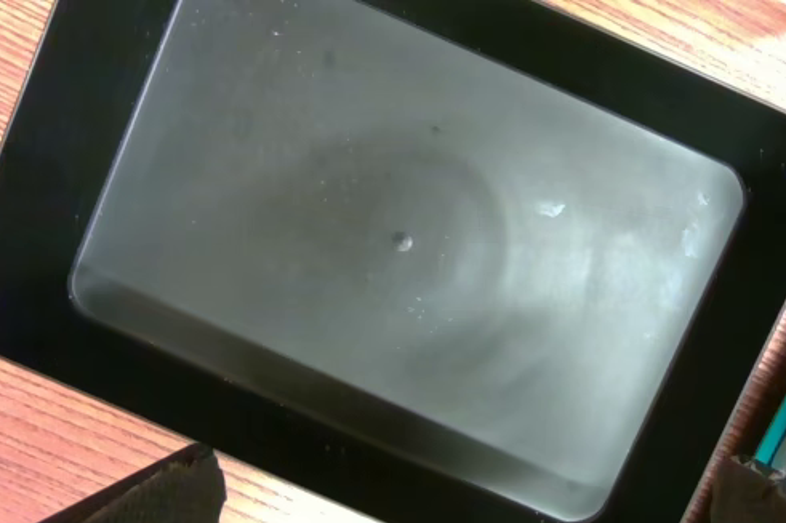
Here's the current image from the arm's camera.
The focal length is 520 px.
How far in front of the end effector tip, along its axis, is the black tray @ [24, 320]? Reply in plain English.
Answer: Projected onto the approach axis, the distance from the fingertips to the black tray @ [24, 320] comes to 0.104 m.
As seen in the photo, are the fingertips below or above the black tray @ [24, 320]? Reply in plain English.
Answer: The fingertips appear below the black tray @ [24, 320] in the photo.
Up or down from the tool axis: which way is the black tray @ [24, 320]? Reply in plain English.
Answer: In the tool frame, pointing straight at the black tray @ [24, 320] requires the gripper to move down.
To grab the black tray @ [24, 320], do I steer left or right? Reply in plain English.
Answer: To bring the tool in line with the black tray @ [24, 320], nudge it left.
